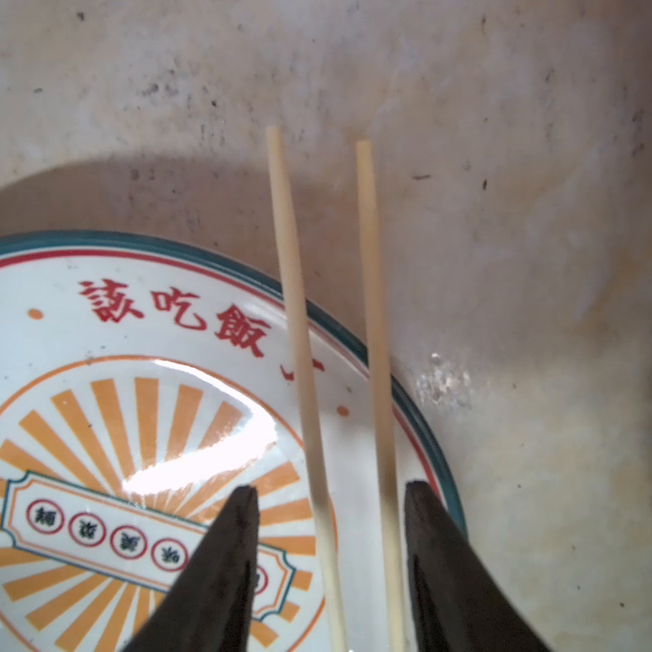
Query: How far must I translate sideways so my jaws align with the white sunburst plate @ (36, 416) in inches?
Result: 3.7 in left
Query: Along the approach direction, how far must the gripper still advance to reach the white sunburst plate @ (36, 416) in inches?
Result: About 1.3 in
